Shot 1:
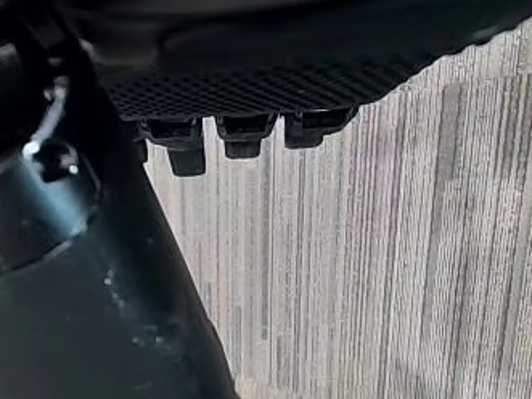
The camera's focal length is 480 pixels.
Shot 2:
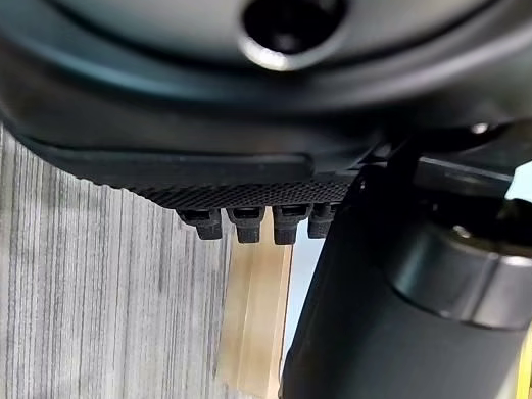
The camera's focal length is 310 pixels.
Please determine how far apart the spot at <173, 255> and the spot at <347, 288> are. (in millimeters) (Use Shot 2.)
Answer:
751 mm
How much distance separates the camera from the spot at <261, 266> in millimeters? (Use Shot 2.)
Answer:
765 mm
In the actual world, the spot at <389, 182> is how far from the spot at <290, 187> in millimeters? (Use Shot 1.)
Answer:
173 mm
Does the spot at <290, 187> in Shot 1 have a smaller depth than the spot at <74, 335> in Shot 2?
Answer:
no
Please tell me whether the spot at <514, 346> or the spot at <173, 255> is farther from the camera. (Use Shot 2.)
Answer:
the spot at <173, 255>
